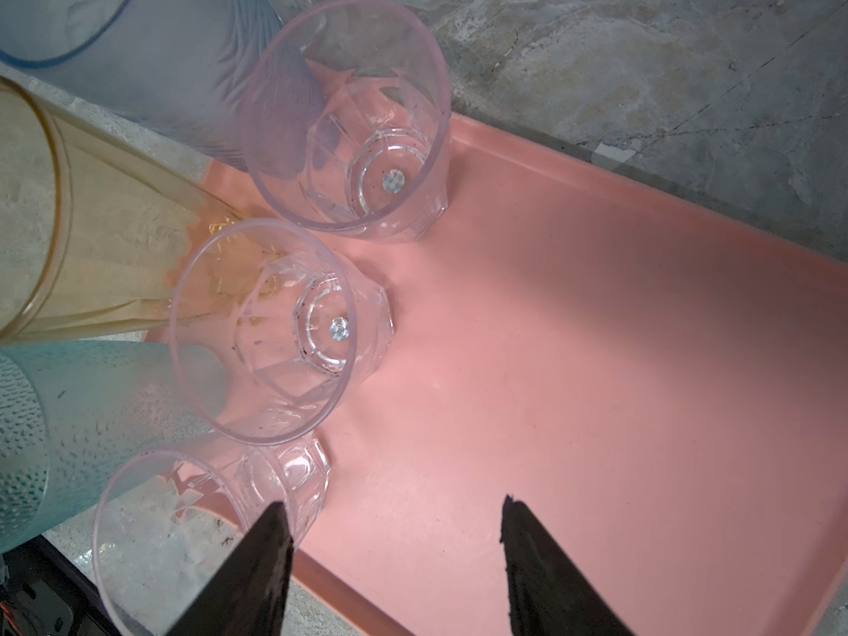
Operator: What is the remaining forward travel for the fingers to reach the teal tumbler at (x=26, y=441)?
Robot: Approx. 0.047 meters.
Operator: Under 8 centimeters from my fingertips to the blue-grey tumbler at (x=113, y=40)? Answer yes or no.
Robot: no
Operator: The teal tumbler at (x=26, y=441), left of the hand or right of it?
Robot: The answer is left.
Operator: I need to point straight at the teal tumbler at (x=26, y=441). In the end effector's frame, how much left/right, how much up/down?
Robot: The gripper should go 0.141 meters left and 0.023 meters down.
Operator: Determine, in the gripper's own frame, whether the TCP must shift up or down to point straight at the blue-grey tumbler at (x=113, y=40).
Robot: It's up.
